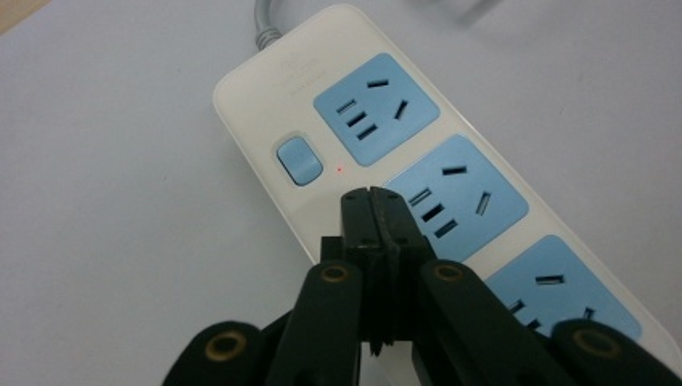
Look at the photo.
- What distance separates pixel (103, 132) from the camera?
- 175 mm.
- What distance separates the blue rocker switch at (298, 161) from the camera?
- 124 mm.
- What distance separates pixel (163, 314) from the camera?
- 143 mm.
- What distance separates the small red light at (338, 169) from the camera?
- 120 mm.
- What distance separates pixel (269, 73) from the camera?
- 136 mm.
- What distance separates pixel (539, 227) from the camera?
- 105 mm.
